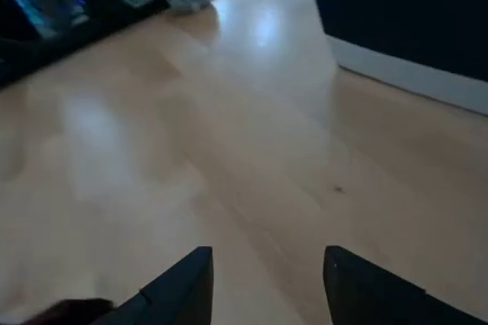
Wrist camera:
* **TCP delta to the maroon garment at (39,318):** left: 10.5 centimeters, down: 6.2 centimeters, forward: 5.0 centimeters
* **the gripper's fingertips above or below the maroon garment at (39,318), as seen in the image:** above
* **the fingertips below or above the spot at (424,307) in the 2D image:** above
